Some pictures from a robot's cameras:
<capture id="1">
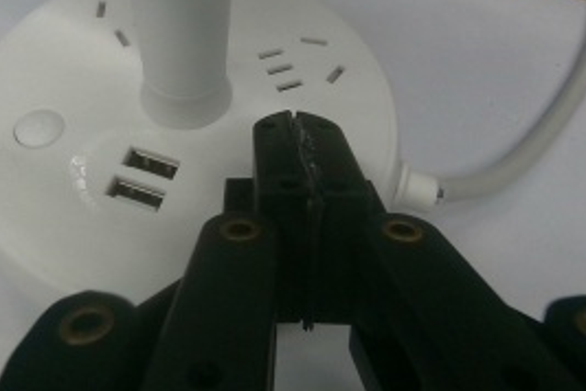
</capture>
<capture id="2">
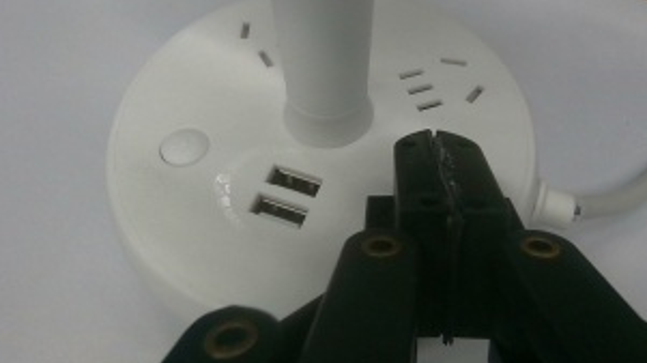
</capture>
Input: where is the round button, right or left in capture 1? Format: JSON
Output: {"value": "left"}
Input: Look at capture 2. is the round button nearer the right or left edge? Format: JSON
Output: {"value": "left"}
